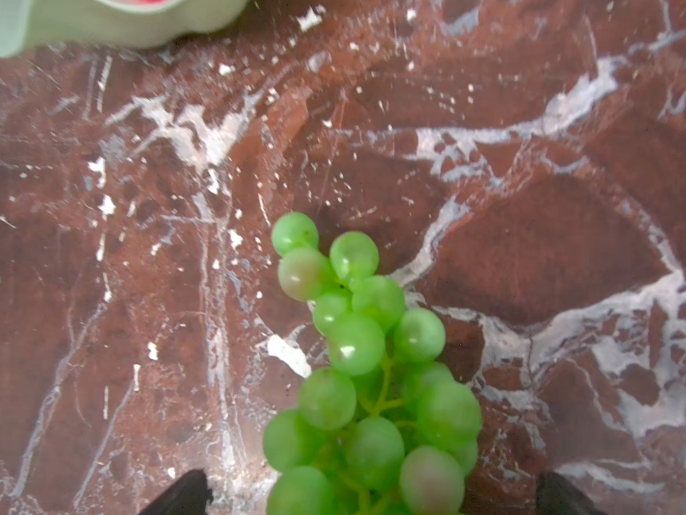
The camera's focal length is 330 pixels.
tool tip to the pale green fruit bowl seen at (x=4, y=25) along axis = 10.7 centimeters
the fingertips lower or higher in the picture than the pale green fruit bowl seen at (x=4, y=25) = Lower
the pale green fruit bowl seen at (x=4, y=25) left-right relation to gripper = Left
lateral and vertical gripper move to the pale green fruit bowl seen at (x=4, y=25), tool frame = 14.5 centimeters left; 11.9 centimeters up
